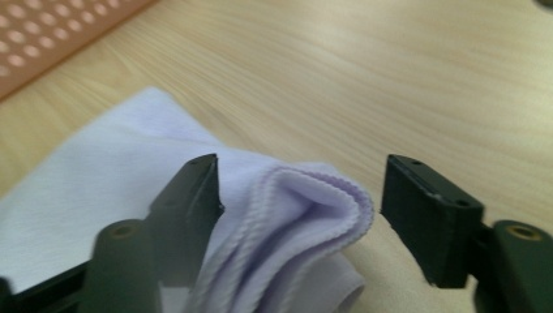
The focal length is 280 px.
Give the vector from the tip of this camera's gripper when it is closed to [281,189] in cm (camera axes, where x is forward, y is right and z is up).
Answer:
(0.4, -0.7, -0.7)

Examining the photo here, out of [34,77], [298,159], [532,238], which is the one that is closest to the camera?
[532,238]

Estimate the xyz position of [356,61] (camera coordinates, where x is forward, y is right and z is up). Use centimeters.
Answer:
(22.0, 6.3, 7.3)

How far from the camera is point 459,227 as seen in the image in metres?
0.067

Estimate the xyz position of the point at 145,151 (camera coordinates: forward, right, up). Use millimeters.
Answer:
(185, -85, 3)

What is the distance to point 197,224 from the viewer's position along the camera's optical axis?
0.077 m

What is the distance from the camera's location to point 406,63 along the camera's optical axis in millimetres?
211

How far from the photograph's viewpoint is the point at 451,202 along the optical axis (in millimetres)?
68

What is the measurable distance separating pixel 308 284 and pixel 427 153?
11.3cm

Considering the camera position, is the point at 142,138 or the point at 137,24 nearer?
the point at 142,138

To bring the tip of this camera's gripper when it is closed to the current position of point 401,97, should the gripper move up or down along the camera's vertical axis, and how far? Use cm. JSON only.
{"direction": "up", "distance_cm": 4.7}

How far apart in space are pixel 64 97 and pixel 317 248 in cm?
27.1

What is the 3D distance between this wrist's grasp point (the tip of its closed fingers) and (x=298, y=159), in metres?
0.069

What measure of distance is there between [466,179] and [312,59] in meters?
0.139

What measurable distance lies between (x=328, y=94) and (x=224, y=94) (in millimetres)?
80

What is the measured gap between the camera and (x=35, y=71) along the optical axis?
274 millimetres

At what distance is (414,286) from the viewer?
134mm

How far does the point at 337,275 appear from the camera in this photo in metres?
0.107

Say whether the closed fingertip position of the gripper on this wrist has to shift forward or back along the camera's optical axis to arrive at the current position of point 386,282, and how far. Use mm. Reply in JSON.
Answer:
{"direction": "forward", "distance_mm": 24}

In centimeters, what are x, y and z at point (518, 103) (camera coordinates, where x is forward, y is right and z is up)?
(17.8, 15.3, 3.3)

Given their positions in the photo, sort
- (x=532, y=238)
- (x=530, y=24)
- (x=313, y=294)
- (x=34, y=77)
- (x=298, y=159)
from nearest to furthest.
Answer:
(x=532, y=238)
(x=313, y=294)
(x=298, y=159)
(x=530, y=24)
(x=34, y=77)

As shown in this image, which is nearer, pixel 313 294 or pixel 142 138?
pixel 313 294

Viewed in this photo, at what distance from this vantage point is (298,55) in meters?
0.235

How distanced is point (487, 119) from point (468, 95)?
0.82 inches

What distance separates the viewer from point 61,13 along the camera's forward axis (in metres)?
0.267

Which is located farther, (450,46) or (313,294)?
(450,46)

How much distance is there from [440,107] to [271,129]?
11.2cm
